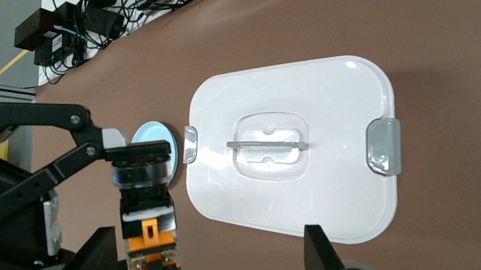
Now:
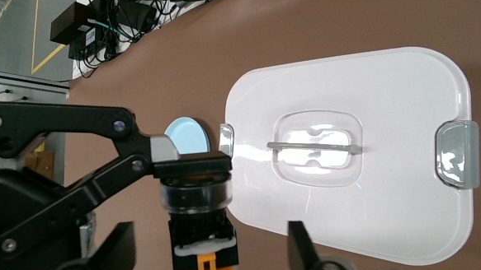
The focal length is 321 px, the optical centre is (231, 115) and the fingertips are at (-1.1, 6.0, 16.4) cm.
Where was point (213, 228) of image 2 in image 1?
[155, 200]
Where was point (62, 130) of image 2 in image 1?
[26, 125]
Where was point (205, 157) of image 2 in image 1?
[149, 144]
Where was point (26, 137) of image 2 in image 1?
out of view
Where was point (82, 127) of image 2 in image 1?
[43, 121]
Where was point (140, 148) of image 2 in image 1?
[94, 137]
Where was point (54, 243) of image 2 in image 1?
[22, 215]
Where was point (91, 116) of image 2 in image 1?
[51, 112]
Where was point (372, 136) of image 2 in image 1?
[316, 133]
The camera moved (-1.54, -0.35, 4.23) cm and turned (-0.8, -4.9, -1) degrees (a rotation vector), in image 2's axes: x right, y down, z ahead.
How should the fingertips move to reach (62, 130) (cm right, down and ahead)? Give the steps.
Same point in image 1: (26, 125)
Lens distortion: too large to triangulate
Depth by eye: about 16.4 cm
Right of the camera = (x - centre x) * depth / focal length = (62 - 231) * 16.4 / 321 = -8.6 cm
Down from the camera = (y - centre y) * depth / focal length = (130 - 115) * 16.4 / 321 = 0.8 cm
From the fingertips = (right, down, depth) - fingertips = (-8.6, 0.8, 16.4) - (-1.1, 6.0, 16.4) = (-7.5, -5.2, 0.0) cm
Would closing now pinch that exact spot? no
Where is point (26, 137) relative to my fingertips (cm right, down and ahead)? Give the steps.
Same point in image 1: out of view, so can't triangulate
Depth by eye: about 16.0 cm
Right of the camera = (x - centre x) * depth / focal length = (26 - 231) * 16.0 / 321 = -10.2 cm
Down from the camera = (y - centre y) * depth / focal length = (137 - 115) * 16.0 / 321 = 1.1 cm
From the fingertips = (right, down, depth) - fingertips = (-10.2, 1.1, 16.0) - (-1.1, 6.0, 16.4) = (-9.1, -4.9, -0.4) cm
Would closing now pinch that exact spot? no
